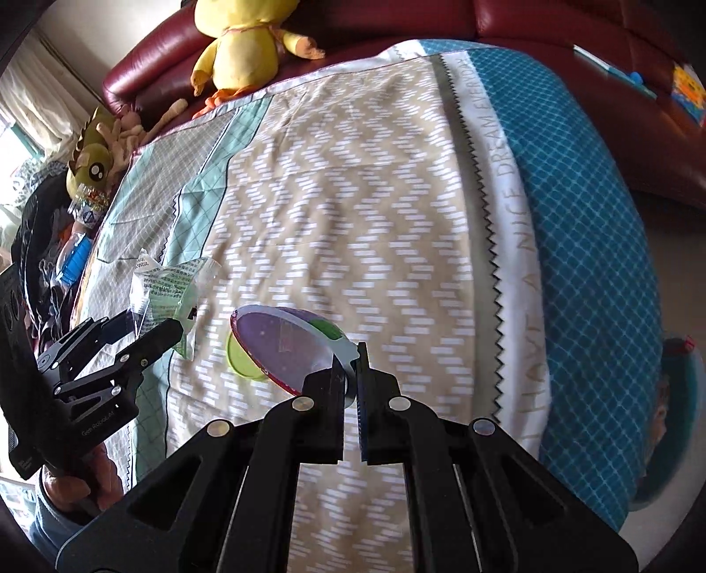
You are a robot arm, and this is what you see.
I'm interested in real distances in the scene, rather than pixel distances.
The Euclidean distance from pixel 546,362 to pixel 257,97 measures 586 millimeters.
The Euclidean distance from pixel 559,187 to pixel 246,309 measures 267 millimeters.
The Euclidean distance from pixel 380,239 to pixel 276,321 measures 130 millimeters.
In this image, the depth of pixel 276,321 is roughly 122 millimeters.
The camera sees pixel 246,309 at a depth of 125 millimeters.
